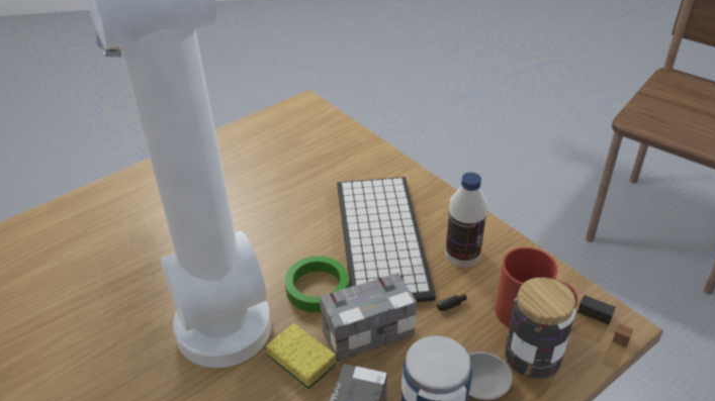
what depth is the point at <114, 53> at
Answer: ~120.6 cm
hey which is further back, the plug at <451, 302> or the jar at <540, 327>
Answer: the plug
i need the depth for the block at <596, 309>
Answer: ~107.3 cm
